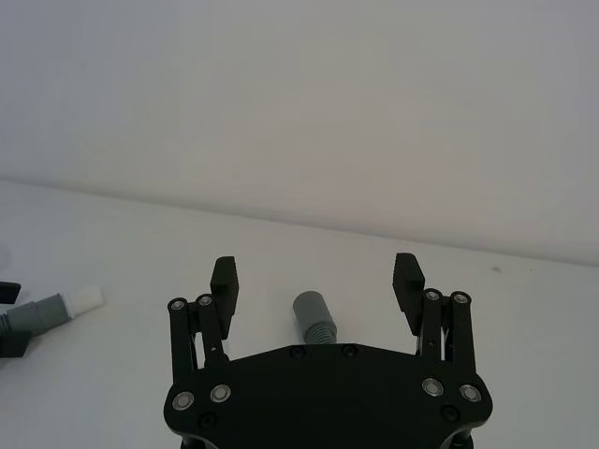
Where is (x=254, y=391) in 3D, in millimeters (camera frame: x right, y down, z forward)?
(-13, 48, 104)

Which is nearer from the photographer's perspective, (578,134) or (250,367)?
(250,367)

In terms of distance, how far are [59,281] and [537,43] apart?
0.513 m

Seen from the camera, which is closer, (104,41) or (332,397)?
(332,397)

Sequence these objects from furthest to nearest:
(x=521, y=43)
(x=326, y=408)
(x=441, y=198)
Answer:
(x=441, y=198) → (x=521, y=43) → (x=326, y=408)

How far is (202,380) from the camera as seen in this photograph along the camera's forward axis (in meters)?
0.108

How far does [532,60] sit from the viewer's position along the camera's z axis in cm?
33.6

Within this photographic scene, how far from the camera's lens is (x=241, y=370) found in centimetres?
11.0

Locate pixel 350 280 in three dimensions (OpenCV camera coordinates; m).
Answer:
(0.052, 0.059, 0.393)

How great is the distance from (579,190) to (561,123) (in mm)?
81

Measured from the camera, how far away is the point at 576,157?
0.373 m

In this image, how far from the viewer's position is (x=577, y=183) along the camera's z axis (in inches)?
15.17

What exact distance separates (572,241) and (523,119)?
0.160 meters

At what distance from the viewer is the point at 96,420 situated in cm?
25.8

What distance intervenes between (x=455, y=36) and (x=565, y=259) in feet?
0.946

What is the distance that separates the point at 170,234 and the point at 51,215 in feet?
0.533

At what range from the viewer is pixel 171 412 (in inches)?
3.93

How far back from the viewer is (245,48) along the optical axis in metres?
0.381

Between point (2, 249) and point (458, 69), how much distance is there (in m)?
0.517

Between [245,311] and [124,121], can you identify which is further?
[124,121]

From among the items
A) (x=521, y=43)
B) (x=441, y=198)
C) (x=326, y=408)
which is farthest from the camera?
(x=441, y=198)

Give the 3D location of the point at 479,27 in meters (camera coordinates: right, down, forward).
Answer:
(0.162, -0.179, 0.330)

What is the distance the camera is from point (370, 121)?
1.295ft
